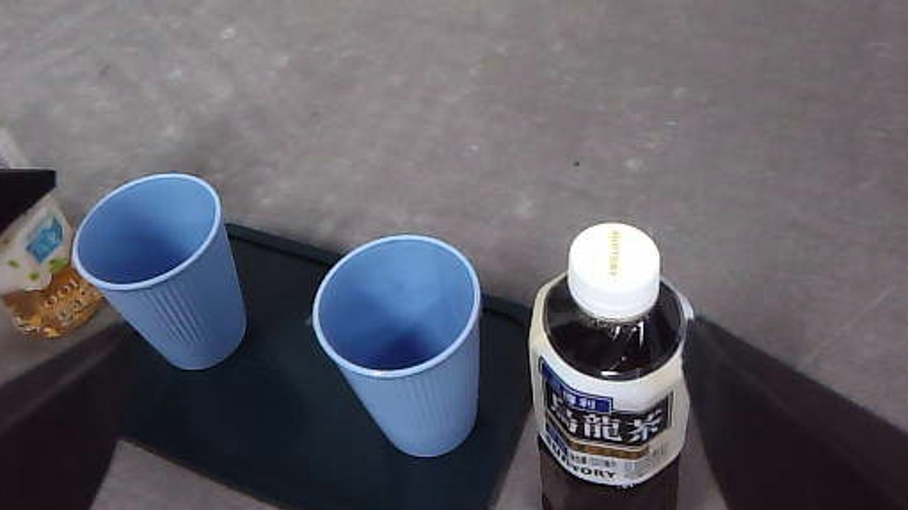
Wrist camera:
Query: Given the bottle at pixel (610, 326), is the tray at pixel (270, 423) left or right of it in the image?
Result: left
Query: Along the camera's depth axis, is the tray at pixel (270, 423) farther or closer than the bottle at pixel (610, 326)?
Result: farther
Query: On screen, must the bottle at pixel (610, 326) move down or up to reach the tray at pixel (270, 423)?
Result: down
